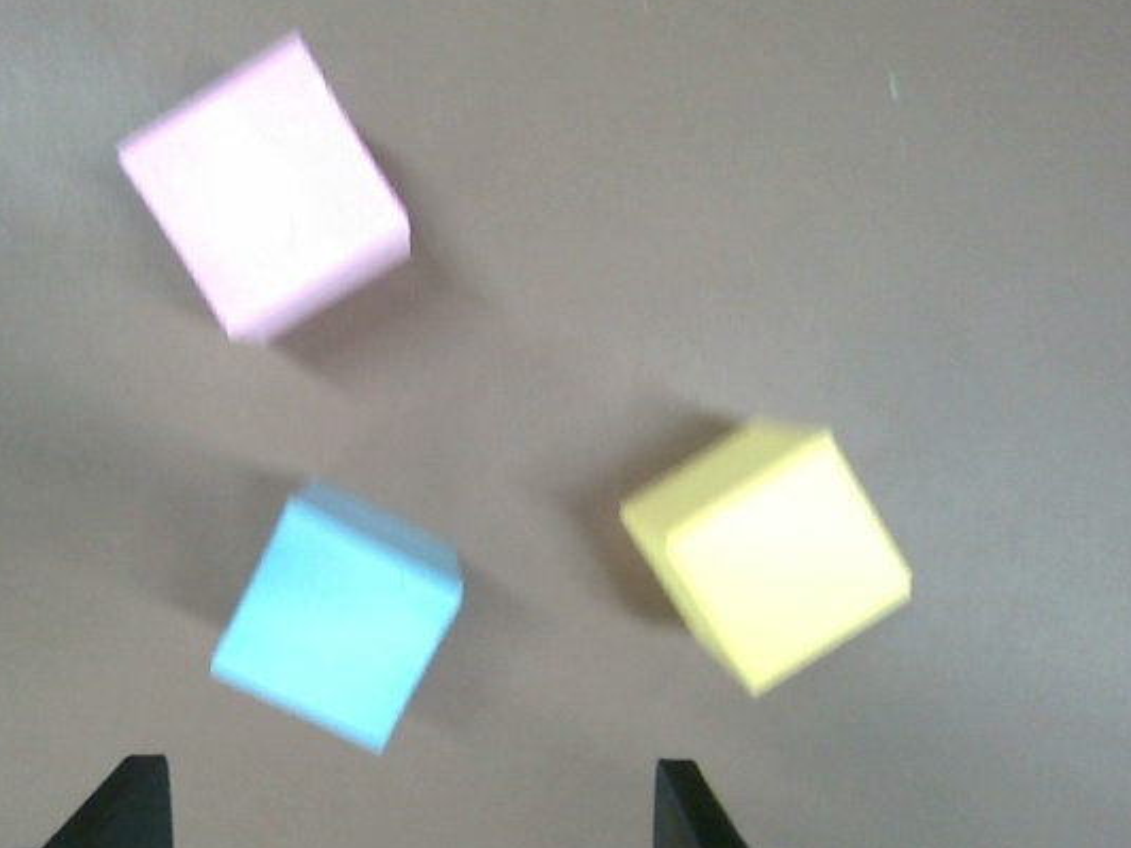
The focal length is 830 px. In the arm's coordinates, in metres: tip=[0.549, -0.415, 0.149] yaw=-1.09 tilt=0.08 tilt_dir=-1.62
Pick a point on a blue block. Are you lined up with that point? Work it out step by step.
Blue block: at (351, 602)
Where the gripper would land: (410, 655)
Error right in the picture ≈ -0.018 m
Error up in the picture ≈ 0.018 m
Picture right, in the arm's axes = (cos(yaw), sin(yaw)) = (cos(-1.09), sin(-1.09)) = (0.462, -0.887)
Picture up, in the arm's axes = (-sin(yaw), cos(yaw)) = (0.887, 0.462)
Move = error right × picture right + error up × picture up = -0.018 × (0.462, -0.887) + 0.018 × (0.887, 0.462) = (0.008, 0.024) m
New position = tip + move = (0.549, -0.415) + (0.008, 0.024) = (0.557, -0.391) m
Distance to move = √(0.008² + 0.024²) = 0.025 m
Lined up (within 0.02 m)? 0.025 ≥ 0.02, so no
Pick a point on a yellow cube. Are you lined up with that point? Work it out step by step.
Yellow cube: at (762, 536)
Where the gripper would land: (410, 655)
Error right in the picture ≈ 0.112 m
Error up in the picture ≈ 0.034 m
Picture right, in the arm's axes = (cos(yaw), sin(yaw)) = (cos(-1.09), sin(-1.09)) = (0.462, -0.887)
Picture up, in the arm's axes = (-sin(yaw), cos(yaw)) = (0.887, 0.462)
Move = error right × picture right + error up × picture up = 0.112 × (0.462, -0.887) + 0.034 × (0.887, 0.462) = (0.082, -0.084) m
New position = tip + move = (0.549, -0.415) + (0.082, -0.084) = (0.631, -0.499) m
Distance to move = √(0.082² + (-0.084)²) = 0.117 m
Lined up (within 0.02 m)? 0.117 ≥ 0.02, so no
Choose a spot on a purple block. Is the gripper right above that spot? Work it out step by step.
Purple block: at (266, 192)
Where the gripper would land: (410, 655)
Error right in the picture ≈ -0.037 m
Error up in the picture ≈ 0.140 m
Picture right, in the arm's axes = (cos(yaw), sin(yaw)) = (cos(-1.09), sin(-1.09)) = (0.462, -0.887)
Picture up, in the arm's axes = (-sin(yaw), cos(yaw)) = (0.887, 0.462)
Move = error right × picture right + error up × picture up = -0.037 × (0.462, -0.887) + 0.140 × (0.887, 0.462) = (0.107, 0.097) m
New position = tip + move = (0.549, -0.415) + (0.107, 0.097) = (0.656, -0.318) m
Distance to move = √(0.107² + 0.097²) = 0.144 m
Lined up (within 0.02 m)? 0.144 ≥ 0.02, so no
